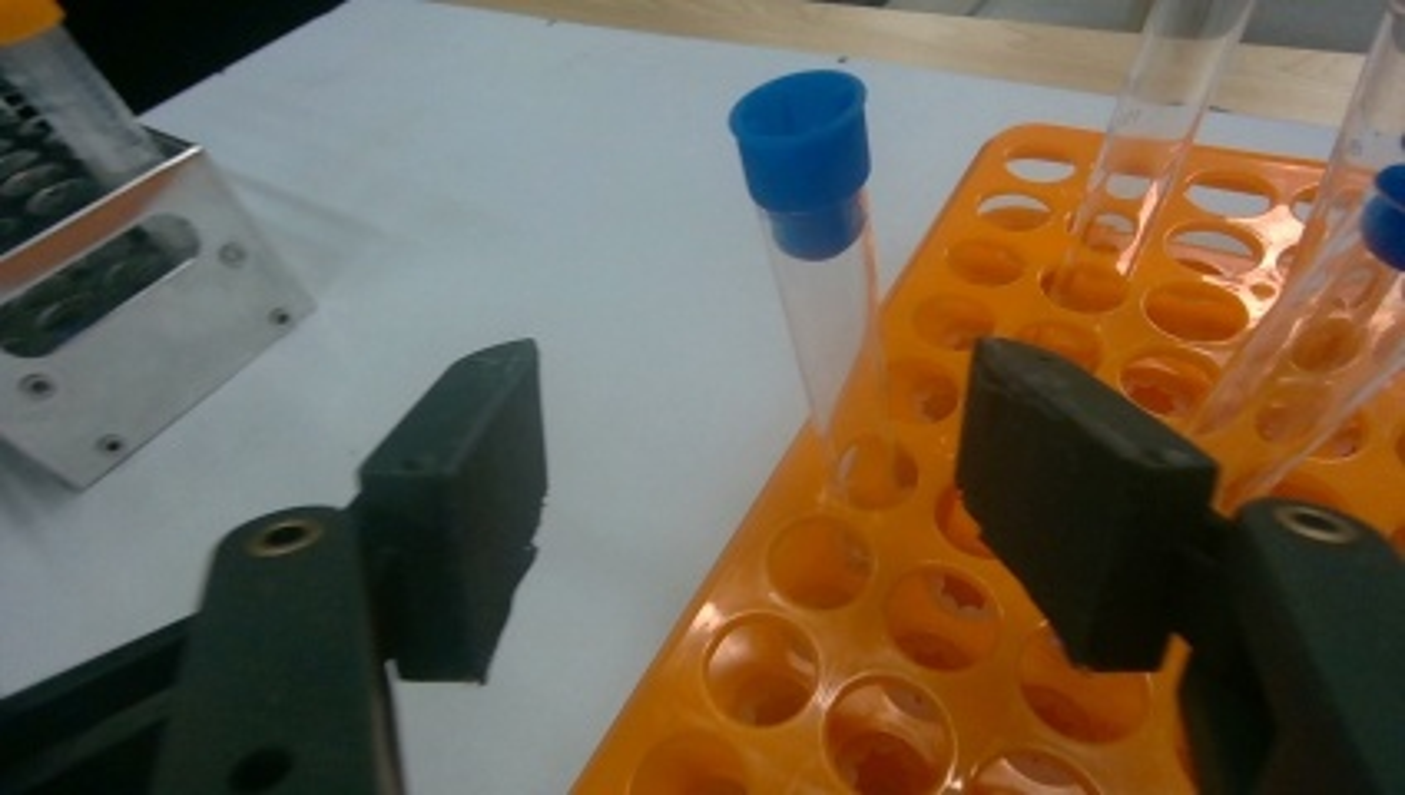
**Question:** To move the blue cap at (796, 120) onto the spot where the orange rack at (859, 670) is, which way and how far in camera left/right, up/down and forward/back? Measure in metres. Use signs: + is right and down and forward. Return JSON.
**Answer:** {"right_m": 0.014, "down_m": 0.079, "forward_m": 0.030}

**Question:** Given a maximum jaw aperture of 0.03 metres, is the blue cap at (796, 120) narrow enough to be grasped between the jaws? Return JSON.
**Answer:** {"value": true}

